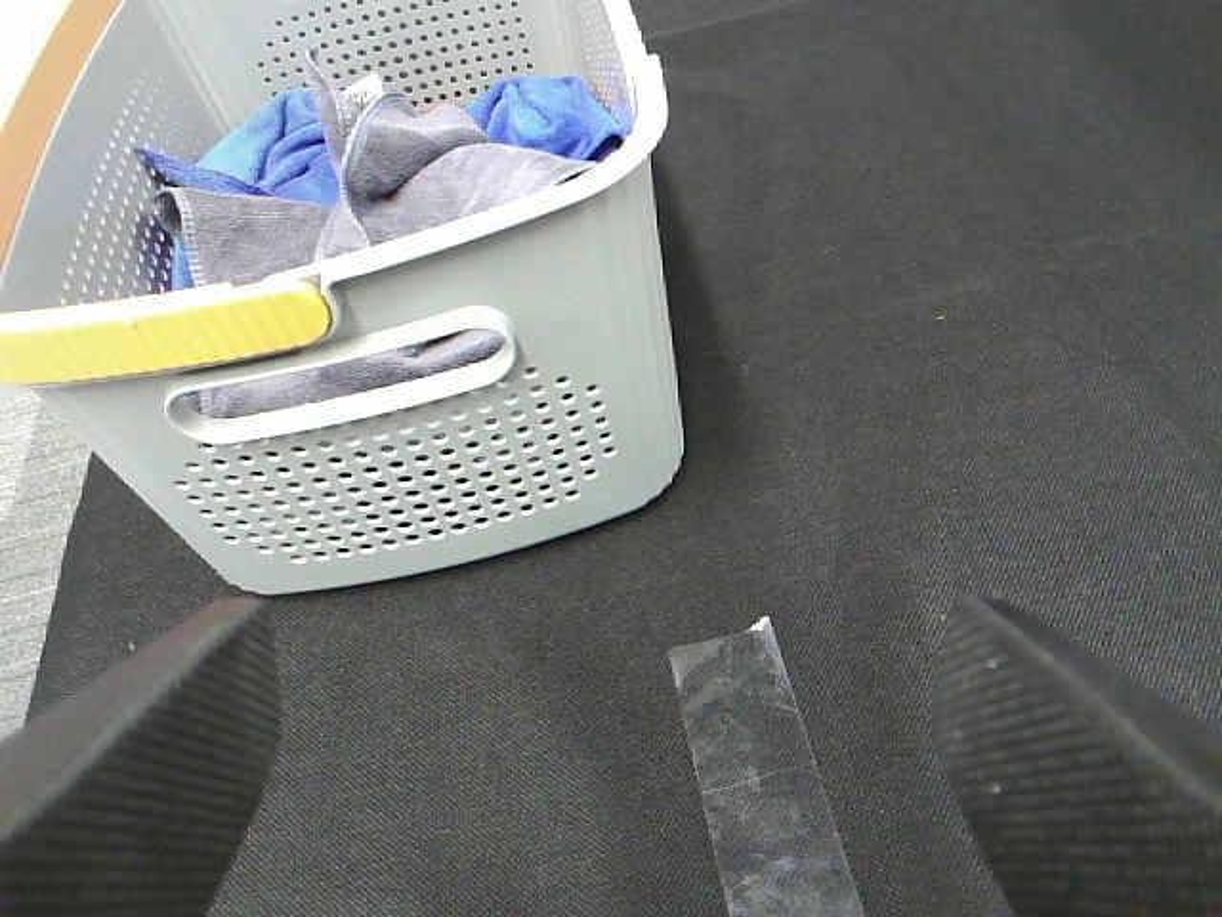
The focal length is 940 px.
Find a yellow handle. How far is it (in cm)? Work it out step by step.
Location: (174, 335)
Opposite edges: (159, 295), (169, 369)
Span in the image = √((169 − 159)² + (369 − 295)²) = 75 px
True span ≈ 2.5 cm
Depth = focal length × true span / span in the image = 940 × 2.5 / 75 = 31.3 cm
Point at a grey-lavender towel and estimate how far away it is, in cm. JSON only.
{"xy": [411, 170], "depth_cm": 45.9}
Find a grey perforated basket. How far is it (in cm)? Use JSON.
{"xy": [480, 480], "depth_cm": 38.4}
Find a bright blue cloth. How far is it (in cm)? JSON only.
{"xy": [289, 134], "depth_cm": 55.8}
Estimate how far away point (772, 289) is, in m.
0.522
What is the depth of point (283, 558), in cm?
40.9
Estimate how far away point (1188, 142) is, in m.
0.542
